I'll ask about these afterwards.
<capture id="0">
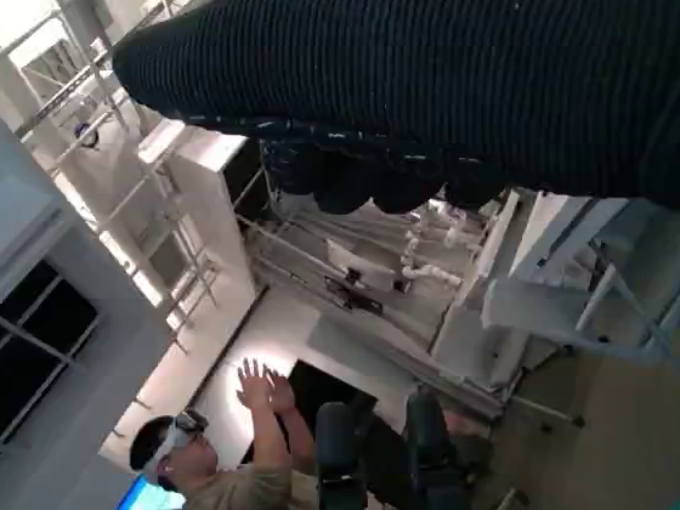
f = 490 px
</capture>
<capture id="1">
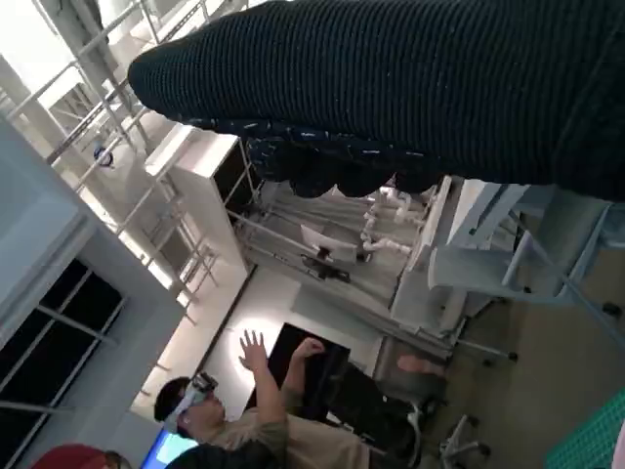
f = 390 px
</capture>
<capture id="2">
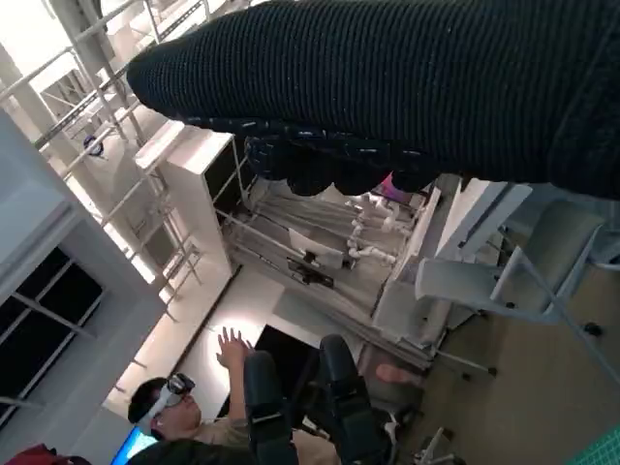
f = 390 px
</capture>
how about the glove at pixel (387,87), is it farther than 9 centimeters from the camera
Nope.

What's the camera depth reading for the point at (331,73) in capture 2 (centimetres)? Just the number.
7.0

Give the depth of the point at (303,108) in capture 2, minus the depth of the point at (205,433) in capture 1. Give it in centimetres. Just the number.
-119.8

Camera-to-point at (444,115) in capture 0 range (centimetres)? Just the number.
7.2

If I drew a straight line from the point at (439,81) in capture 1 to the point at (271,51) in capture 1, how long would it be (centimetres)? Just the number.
3.2

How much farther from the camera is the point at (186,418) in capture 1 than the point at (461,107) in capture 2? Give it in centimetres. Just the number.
121.6

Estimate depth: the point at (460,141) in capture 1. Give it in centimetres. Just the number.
6.7

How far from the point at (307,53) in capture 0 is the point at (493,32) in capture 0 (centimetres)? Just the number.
2.8

